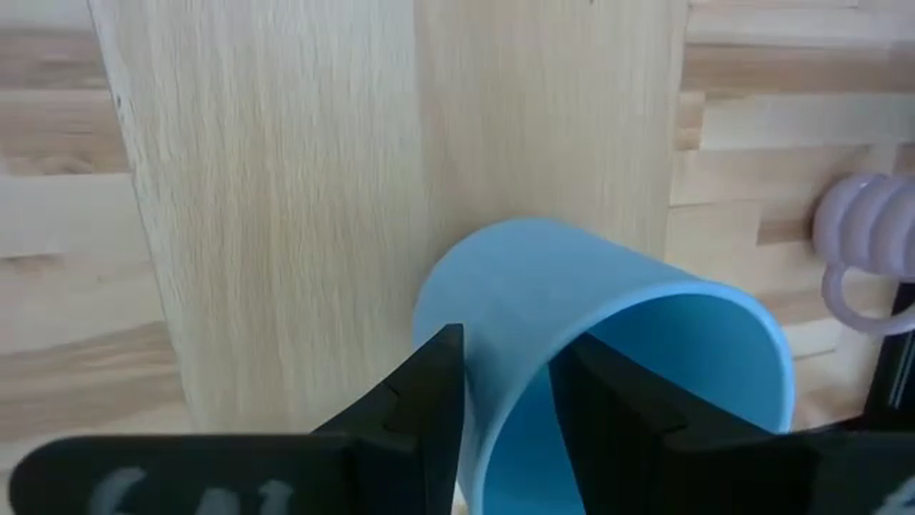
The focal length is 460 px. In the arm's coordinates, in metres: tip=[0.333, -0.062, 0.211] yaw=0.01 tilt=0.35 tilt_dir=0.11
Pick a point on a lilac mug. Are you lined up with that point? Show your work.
Lilac mug: pixel (865, 212)
Where the gripper would land: (418, 251)
Gap right in the image ≈ 0.385 m
Gap up in the image ≈ -0.027 m (as if seen from straight overhead; perspective puts the point's pixel above the landing spot)
Image right, in the arm's axes = (cos(yaw), sin(yaw)) = (cos(0.01), sin(0.01)) = (1.000, 0.010)
Image up, in the arm's axes = (-sin(yaw), cos(yaw)) = (-0.010, 1.000)
Move = gap right × image right + gap up × image up = 0.385 × (1.000, 0.010) + (-0.027) × (-0.010, 1.000) = (0.385, -0.023) m
Target = tip + move = (0.333, -0.062) + (0.385, -0.023) = (0.718, -0.085) m
Distance to move = √(0.385² + (-0.023)²) = 0.386 m
Lined up (within 0.02 m)? 0.386 ≥ 0.02, so no
